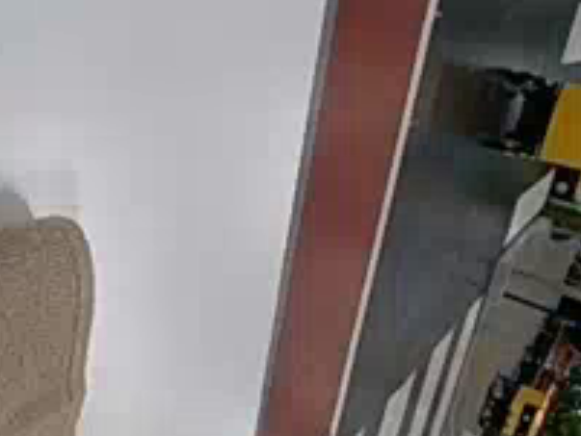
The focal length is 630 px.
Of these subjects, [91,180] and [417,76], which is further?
[417,76]

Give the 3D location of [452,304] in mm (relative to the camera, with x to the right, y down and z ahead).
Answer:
(1384, 753, 5546)

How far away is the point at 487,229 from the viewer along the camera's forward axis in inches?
226.85

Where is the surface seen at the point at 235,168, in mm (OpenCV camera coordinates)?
(-37, -32, 412)

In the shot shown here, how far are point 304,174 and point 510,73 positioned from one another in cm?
274.4

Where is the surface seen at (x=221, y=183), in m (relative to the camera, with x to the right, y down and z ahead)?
(-0.045, -0.022, 0.402)

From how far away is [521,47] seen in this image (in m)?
4.714

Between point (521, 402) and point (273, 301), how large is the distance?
9.253 metres

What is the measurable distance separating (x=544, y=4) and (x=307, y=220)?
133.17 inches

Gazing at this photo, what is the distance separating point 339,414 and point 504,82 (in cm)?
257.4

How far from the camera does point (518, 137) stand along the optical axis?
4696mm

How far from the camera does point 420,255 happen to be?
4150 mm

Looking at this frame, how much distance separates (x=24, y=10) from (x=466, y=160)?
4337mm

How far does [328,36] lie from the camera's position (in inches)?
85.17

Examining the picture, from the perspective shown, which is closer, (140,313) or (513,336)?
(140,313)

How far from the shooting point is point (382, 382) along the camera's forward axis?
173.43 inches

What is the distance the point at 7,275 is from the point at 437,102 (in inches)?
132.47

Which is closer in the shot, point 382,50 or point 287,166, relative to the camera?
point 287,166

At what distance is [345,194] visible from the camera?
9.028 ft

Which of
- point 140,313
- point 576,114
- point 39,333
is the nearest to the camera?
point 39,333

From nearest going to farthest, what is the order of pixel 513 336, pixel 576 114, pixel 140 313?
pixel 140 313 → pixel 576 114 → pixel 513 336

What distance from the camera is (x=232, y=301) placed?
46.5cm

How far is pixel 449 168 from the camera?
406.6 cm
